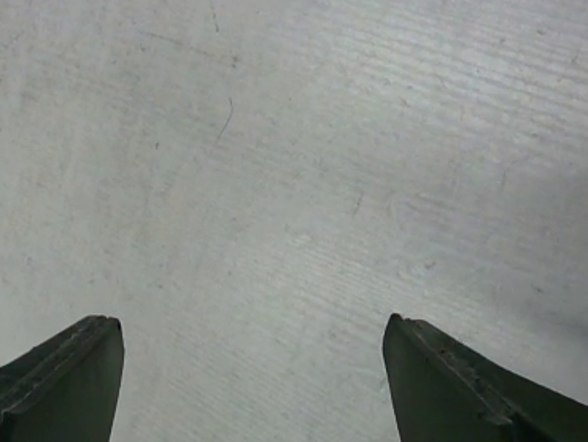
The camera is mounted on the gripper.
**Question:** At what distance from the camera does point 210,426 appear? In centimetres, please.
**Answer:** In this image, the depth of point 210,426 is roughly 28.5 centimetres.

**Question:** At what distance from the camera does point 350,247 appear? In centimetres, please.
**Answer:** In this image, the depth of point 350,247 is roughly 24.8 centimetres.

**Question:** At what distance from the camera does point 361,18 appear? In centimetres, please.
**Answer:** In this image, the depth of point 361,18 is roughly 23.9 centimetres.

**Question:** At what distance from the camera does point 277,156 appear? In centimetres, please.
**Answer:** In this image, the depth of point 277,156 is roughly 25.9 centimetres.

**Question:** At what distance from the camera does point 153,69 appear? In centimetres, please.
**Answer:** In this image, the depth of point 153,69 is roughly 28.2 centimetres.

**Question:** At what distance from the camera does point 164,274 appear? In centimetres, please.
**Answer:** In this image, the depth of point 164,274 is roughly 28.9 centimetres.

